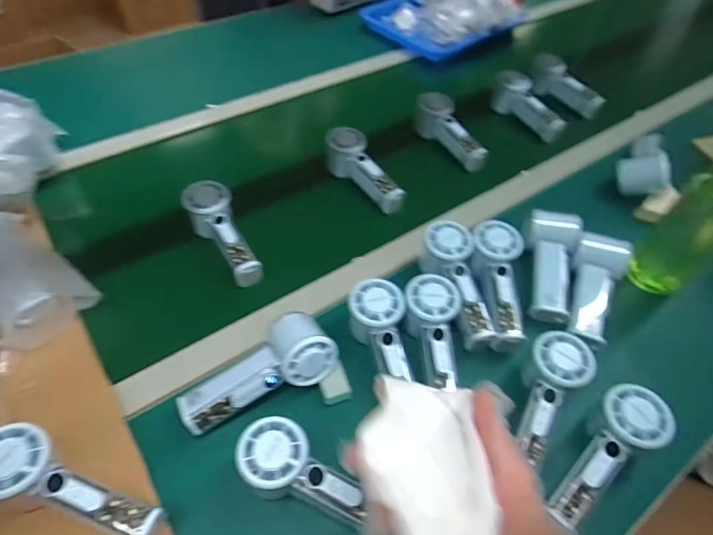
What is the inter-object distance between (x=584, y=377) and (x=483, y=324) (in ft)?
0.359

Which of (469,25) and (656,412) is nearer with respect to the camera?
(656,412)

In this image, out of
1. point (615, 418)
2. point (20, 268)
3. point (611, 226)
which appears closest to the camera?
point (615, 418)

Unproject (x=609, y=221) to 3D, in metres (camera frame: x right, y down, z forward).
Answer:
(0.378, -0.069, 0.680)

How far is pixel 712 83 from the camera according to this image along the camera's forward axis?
0.877m

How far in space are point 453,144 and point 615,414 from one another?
44.8 cm

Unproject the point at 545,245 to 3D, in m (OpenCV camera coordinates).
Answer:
(0.230, -0.027, 0.555)

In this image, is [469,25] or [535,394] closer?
[535,394]

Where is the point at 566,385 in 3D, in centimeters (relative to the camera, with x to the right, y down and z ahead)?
(20.0, 11.3, 43.4)

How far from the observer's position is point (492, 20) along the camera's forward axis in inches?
36.72

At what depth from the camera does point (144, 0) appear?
2231 millimetres

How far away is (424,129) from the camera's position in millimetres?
762

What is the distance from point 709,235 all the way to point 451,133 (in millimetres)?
368

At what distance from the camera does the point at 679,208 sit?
52.2cm

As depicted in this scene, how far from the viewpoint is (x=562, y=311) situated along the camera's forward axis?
0.519 m

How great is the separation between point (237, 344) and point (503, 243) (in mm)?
546

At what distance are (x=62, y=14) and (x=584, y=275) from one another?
262.9cm

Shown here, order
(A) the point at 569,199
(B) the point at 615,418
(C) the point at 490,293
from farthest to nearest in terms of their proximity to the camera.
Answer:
(A) the point at 569,199 → (C) the point at 490,293 → (B) the point at 615,418

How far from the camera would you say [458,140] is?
2.290ft

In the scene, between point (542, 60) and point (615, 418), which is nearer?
point (615, 418)

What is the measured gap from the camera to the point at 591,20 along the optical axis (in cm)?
111.9

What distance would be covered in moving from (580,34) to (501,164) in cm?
55.8

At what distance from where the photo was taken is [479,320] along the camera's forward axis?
0.501 metres
